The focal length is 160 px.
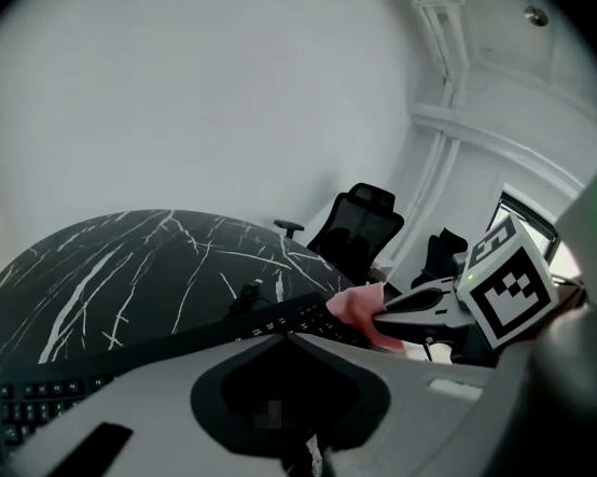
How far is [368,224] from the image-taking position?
108.7cm

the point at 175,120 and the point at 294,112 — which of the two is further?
the point at 294,112

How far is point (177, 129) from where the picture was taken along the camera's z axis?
1.620 feet

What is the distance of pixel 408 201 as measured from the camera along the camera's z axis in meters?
1.690

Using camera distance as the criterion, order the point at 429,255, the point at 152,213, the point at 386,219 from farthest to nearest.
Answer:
the point at 429,255 > the point at 386,219 > the point at 152,213

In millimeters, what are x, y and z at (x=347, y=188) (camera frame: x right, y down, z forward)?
(403, -408, 1297)

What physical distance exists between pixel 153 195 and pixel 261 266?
63.1 cm

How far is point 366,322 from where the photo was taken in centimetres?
20.2

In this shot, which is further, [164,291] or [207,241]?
[207,241]

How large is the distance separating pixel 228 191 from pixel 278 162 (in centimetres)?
31.3

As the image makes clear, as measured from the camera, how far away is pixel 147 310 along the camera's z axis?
0.497 feet

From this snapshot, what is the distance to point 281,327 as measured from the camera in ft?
0.599

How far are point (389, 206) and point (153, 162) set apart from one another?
1.305 m

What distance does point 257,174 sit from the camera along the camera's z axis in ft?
2.655

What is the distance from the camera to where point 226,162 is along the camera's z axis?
2.253ft

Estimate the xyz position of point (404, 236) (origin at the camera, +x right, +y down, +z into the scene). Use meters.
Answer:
(1.280, -0.041, 1.797)

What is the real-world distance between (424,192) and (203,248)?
2.135 meters

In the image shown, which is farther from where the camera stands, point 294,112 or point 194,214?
point 294,112

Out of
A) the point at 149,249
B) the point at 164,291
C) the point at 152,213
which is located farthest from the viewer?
the point at 152,213

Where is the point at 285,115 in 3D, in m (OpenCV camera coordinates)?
(-0.060, -0.637, 0.737)

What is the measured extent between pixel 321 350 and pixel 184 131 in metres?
0.818

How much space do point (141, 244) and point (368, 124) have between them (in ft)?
4.936

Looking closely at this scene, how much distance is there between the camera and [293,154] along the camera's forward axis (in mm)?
882
